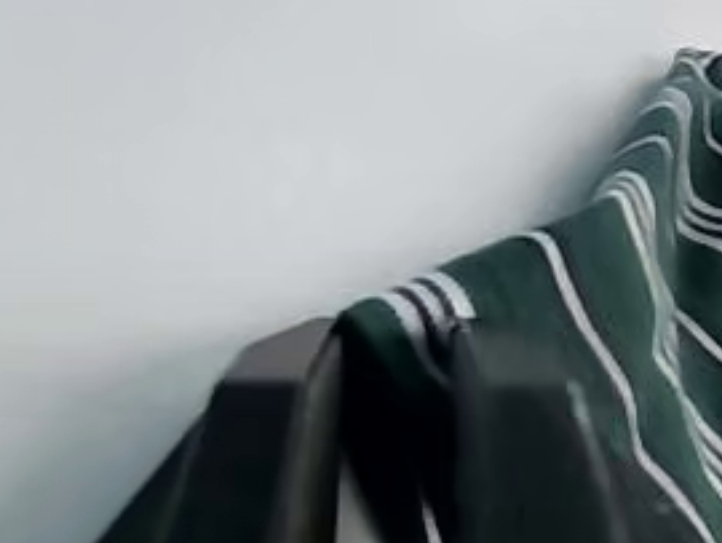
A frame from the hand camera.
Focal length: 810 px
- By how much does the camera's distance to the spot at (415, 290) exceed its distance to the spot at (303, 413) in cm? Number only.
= 4
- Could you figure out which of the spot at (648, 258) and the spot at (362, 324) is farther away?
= spot at (648, 258)
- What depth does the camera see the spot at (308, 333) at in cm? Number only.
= 9
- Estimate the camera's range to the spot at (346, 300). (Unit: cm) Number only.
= 11
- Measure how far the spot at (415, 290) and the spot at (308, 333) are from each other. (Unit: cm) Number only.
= 2
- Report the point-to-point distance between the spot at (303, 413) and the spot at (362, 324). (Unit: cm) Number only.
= 3
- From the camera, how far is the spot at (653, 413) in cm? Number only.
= 12
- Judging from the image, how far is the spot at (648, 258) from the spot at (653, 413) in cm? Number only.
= 3
